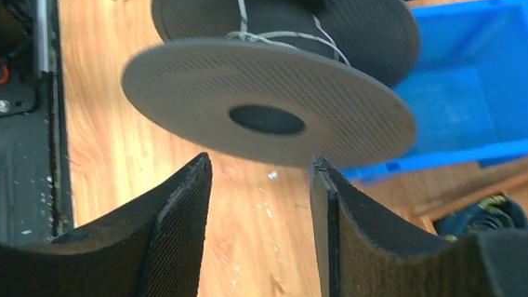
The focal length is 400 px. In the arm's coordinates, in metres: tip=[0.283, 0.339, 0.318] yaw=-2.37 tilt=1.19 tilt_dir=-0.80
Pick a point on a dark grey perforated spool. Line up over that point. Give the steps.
Dark grey perforated spool: pixel (192, 78)
Where the gripper would land: (269, 218)
Gap right in the picture: about -0.043 m
Gap up in the picture: about 0.063 m
Picture right, in the arm's axes = (cos(yaw), sin(yaw)) = (cos(-2.37), sin(-2.37)) = (-0.717, -0.697)
Picture up, in the arm's axes = (-sin(yaw), cos(yaw)) = (0.697, -0.717)
Move = gap right * picture right + gap up * picture up = -0.043 * (-0.717, -0.697) + 0.063 * (0.697, -0.717) = (0.075, -0.015) m
Goal = tip + move = (0.283, 0.339) + (0.075, -0.015) = (0.358, 0.324) m
Distance to move = sqrt(0.075^2 + (-0.015)^2) = 0.076 m
Already lined up (within 0.02 m)? 0.076 >= 0.02, so no
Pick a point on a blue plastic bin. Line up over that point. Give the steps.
Blue plastic bin: pixel (482, 90)
Where the gripper would land: (269, 218)
Gap right in the picture: about 0.251 m
Gap up in the picture: about 0.148 m
Picture right, in the arm's axes = (cos(yaw), sin(yaw)) = (cos(-2.37), sin(-2.37)) = (-0.717, -0.697)
Picture up, in the arm's axes = (-sin(yaw), cos(yaw)) = (0.697, -0.717)
Move = gap right * picture right + gap up * picture up = 0.251 * (-0.717, -0.697) + 0.148 * (0.697, -0.717) = (-0.077, -0.281) m
Goal = tip + move = (0.283, 0.339) + (-0.077, -0.281) = (0.206, 0.058) m
Distance to move = sqrt((-0.077)^2 + (-0.281)^2) = 0.291 m
Already lined up (within 0.02 m)? 0.291 >= 0.02, so no
